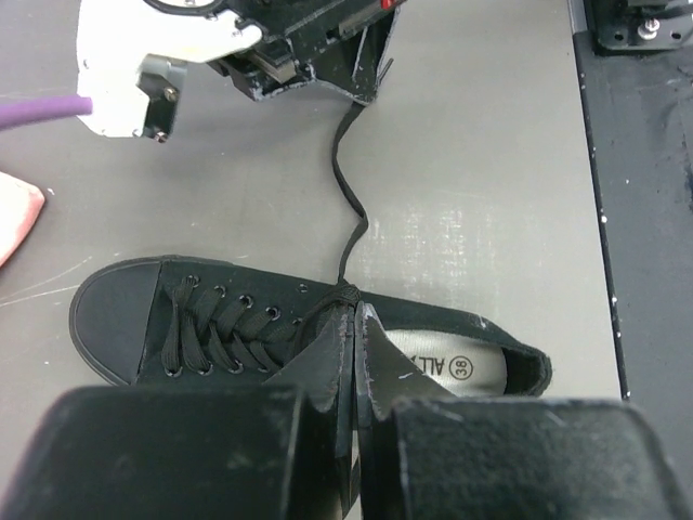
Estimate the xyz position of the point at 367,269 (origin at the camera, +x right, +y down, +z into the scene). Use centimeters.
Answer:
(1.0, 0.5, 27.2)

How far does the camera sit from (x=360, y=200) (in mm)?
285

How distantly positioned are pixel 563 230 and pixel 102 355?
0.286 m

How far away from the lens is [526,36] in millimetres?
319

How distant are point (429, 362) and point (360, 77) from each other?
18.3 cm

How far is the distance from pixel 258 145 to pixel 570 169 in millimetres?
217

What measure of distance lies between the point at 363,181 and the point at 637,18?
0.240 metres

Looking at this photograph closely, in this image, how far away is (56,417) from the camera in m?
0.033

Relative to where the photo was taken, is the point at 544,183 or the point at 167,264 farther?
the point at 544,183

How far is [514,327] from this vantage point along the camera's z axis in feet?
0.852

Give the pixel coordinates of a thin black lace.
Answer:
(349,206)

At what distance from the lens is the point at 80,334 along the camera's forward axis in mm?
225

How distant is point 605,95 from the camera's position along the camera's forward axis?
302mm

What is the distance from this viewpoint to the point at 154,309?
221 mm

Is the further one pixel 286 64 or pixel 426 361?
pixel 426 361

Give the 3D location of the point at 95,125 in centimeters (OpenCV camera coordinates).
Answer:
(-11.3, -6.0, 18.5)

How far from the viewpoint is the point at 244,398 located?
0.034 metres

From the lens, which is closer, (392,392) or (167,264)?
(392,392)
